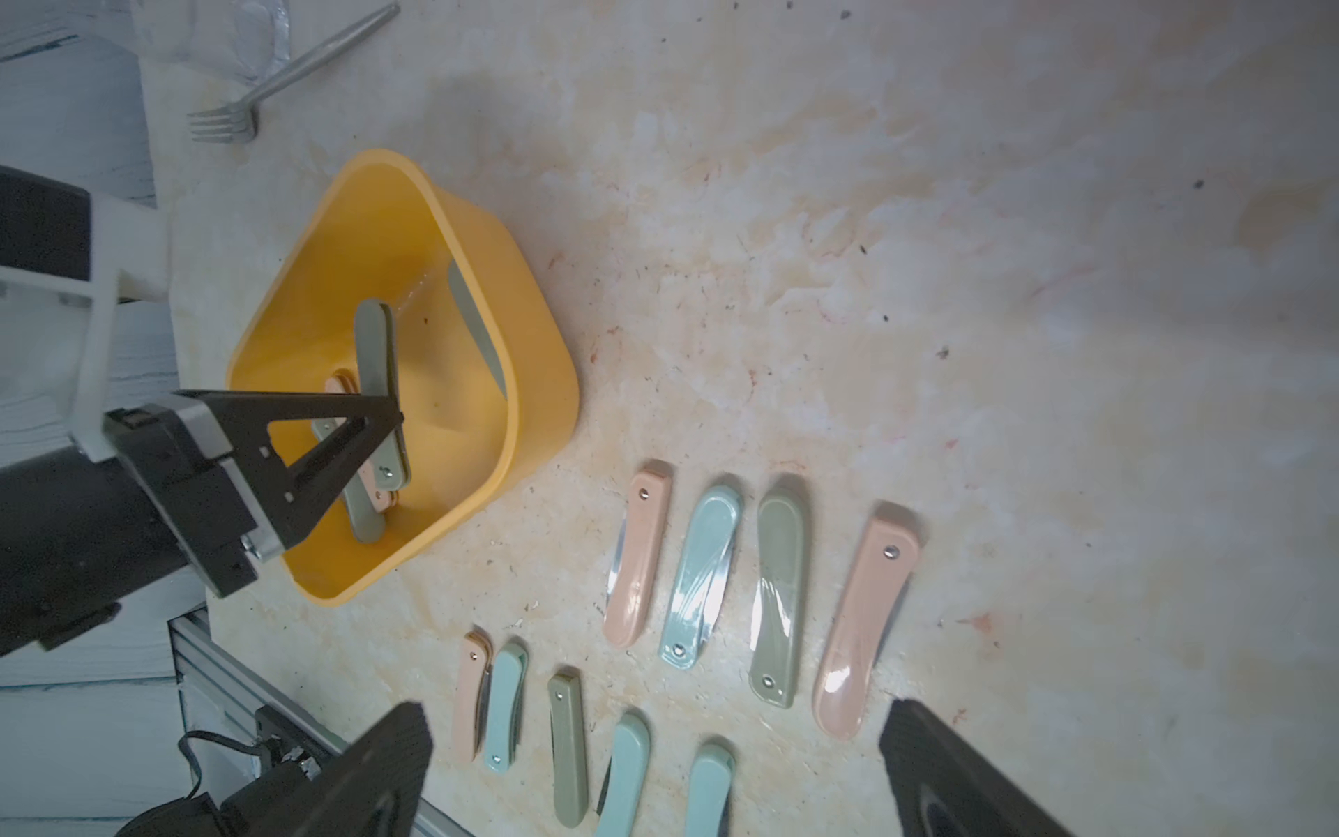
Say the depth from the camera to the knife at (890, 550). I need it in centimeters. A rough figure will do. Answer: Depth: 20 cm.
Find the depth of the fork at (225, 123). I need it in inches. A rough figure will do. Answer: I'd say 14 in.
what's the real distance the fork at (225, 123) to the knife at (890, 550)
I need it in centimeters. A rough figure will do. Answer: Best guess: 54 cm.
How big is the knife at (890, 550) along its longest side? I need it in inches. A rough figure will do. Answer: 4 in end to end.
